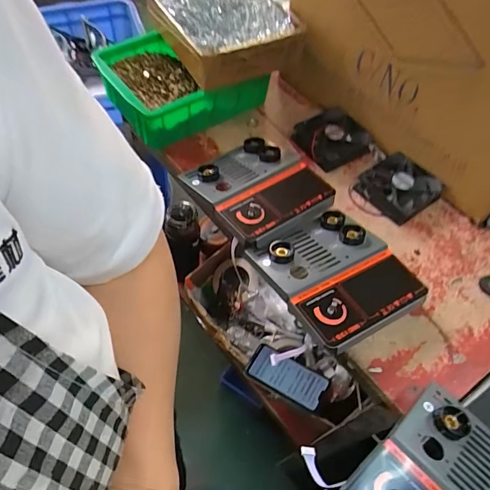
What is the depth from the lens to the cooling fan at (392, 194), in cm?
57.3
